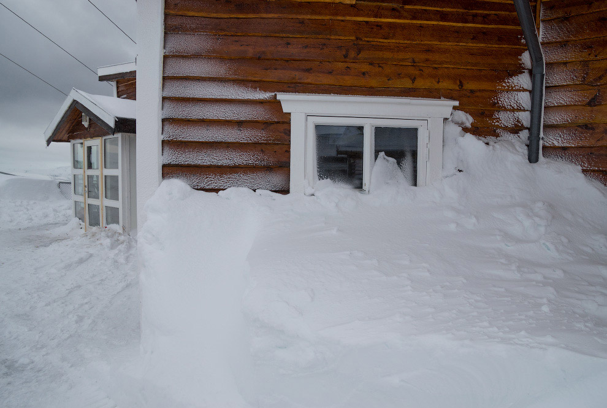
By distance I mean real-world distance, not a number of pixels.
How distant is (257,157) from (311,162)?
502 mm

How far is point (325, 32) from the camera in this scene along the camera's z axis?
2.95 m

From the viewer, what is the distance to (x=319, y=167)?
2.98 metres

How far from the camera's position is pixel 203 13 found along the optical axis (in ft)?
9.40

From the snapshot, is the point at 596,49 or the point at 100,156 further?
the point at 100,156

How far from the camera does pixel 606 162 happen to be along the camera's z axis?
3074 millimetres

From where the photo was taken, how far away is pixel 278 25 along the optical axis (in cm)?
292

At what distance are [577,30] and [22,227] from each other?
10482 mm

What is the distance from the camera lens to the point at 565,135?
10.4ft

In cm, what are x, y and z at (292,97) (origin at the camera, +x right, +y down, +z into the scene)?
(-10, -97, 287)

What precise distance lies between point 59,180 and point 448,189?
14.1 m

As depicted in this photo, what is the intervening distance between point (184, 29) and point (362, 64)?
1663 mm

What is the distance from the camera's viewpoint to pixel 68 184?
39.1 feet

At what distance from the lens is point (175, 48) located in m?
2.86

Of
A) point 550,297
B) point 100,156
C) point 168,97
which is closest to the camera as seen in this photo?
point 550,297

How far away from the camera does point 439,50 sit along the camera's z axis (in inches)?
121

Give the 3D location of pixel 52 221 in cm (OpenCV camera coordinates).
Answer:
(-633, 45, 793)

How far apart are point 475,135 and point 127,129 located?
5.11 metres

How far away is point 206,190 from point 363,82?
178 cm

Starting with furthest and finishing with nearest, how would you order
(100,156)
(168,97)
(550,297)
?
(100,156) > (168,97) > (550,297)

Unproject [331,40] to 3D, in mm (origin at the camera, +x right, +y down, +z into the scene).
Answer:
(263, -1537, 2965)

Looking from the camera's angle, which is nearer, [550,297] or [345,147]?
[550,297]

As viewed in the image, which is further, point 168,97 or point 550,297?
point 168,97
